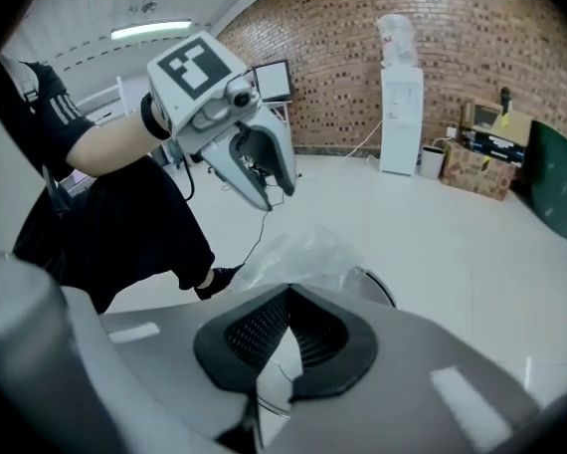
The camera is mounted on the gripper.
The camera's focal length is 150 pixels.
From where this photo was taken, how far away is point (314, 118)? Tell me briefly.
Answer: Maybe 160.2 centimetres.
From where this photo was taken, how far away is point (333, 131)? Tell me briefly.
Answer: Maybe 156.7 centimetres.
From where this photo was taken, how far away is point (180, 125)? Tell me briefly.
Answer: Maybe 10.0 centimetres.
From where this photo was taken, how far away is point (268, 144)? Tell me briefly.
Answer: Maybe 17.2 centimetres.
From where this photo was taken, how far away is point (161, 279)? Tell me briefly.
Answer: Maybe 70.3 centimetres.
From where this photo was taken, how far away is point (416, 310)? Tell me briefly.
Answer: Maybe 36.6 centimetres.
does point (349, 163) exceed 210 centimetres in distance from the camera
Reply YES or NO.
Answer: NO
What's the 3D distance point (161, 279) to point (333, 131)? Tell me briefly.
Answer: My estimate is 213.5 centimetres.
